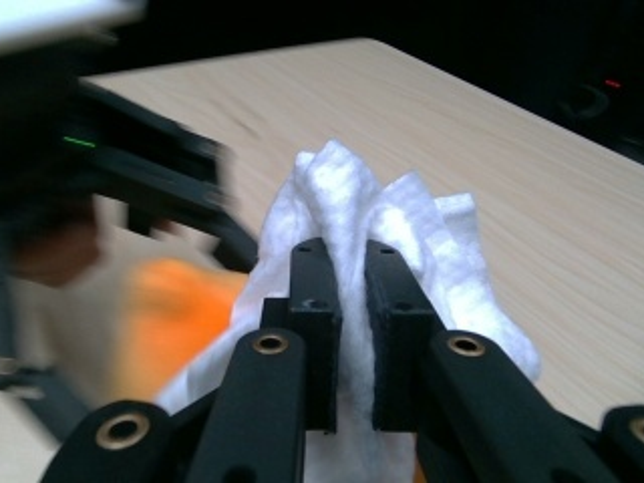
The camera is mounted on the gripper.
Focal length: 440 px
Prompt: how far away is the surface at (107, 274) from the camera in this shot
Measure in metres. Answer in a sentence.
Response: The picture puts the surface at (107, 274) at a depth of 0.271 m.

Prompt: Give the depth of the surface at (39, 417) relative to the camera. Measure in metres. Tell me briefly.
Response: The depth of the surface at (39, 417) is 0.113 m.

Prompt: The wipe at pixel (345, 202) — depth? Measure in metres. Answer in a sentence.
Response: From the lens, the wipe at pixel (345, 202) is about 0.109 m away.

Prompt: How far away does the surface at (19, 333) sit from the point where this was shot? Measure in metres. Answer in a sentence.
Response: The camera's distance to the surface at (19, 333) comes out to 0.119 m.

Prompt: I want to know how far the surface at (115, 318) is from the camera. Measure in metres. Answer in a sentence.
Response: In camera coordinates, the surface at (115, 318) has a depth of 0.247 m.

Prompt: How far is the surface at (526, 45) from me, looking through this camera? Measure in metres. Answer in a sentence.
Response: Relative to the camera, the surface at (526, 45) sits at a depth of 1.419 m.

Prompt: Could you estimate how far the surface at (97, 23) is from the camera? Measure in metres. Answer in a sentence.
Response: In camera coordinates, the surface at (97, 23) has a depth of 0.113 m.

